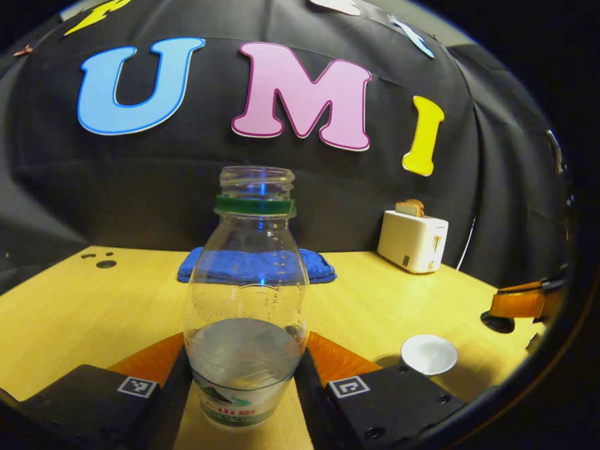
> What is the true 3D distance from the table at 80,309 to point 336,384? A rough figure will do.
367 millimetres
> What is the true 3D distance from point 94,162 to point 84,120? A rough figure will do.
125 millimetres
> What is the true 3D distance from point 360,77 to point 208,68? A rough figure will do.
385 millimetres
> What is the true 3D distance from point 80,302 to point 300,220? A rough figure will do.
528 millimetres
